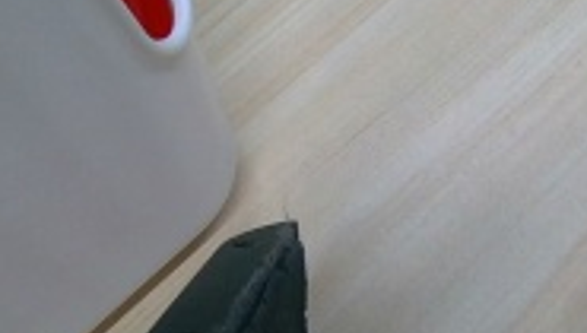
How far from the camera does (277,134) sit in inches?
6.91

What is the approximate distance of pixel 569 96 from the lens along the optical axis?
160 mm

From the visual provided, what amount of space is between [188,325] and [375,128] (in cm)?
10.2

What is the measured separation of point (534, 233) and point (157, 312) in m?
0.084

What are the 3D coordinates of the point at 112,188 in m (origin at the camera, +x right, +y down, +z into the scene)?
(-0.030, 0.004, 0.128)

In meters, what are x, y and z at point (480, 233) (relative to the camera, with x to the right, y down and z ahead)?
(0.041, 0.015, 0.147)

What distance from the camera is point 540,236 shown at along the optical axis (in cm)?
14.3

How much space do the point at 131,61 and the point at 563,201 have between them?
0.304 ft

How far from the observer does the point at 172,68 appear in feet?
0.397

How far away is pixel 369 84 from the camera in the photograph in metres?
0.177

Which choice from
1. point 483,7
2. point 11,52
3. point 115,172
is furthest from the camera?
point 483,7

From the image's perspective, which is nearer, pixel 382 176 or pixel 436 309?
pixel 436 309

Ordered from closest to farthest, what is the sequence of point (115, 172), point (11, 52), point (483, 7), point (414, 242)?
point (11, 52)
point (115, 172)
point (414, 242)
point (483, 7)

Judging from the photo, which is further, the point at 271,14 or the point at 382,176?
the point at 271,14

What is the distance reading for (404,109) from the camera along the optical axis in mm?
170

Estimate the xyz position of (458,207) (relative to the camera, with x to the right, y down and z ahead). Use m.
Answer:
(0.037, 0.009, 0.152)

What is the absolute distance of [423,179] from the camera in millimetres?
158

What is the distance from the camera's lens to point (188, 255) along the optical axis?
0.162m

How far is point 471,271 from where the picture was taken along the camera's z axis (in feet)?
0.469

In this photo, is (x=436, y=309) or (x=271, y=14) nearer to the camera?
(x=436, y=309)

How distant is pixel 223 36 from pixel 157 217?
0.236 ft

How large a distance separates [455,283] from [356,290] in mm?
21
